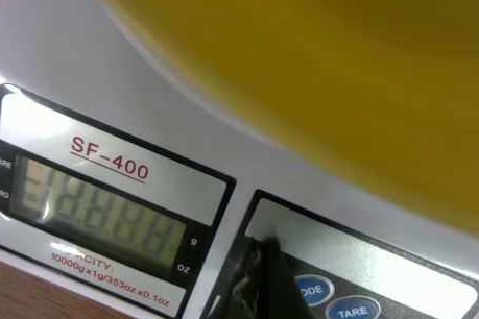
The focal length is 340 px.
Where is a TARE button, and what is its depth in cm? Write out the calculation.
Pixel: (351, 312)
Endpoints: (326, 311), (380, 311)
Size in the image = 380 - 326 = 54 px
Actual size: about 1.5 cm
Depth = focal length * actual size / size in the image = 340 * 1.5 / 54 = 9.4 cm
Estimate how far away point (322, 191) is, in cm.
8.7
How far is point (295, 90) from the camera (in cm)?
7.9
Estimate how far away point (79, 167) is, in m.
0.094
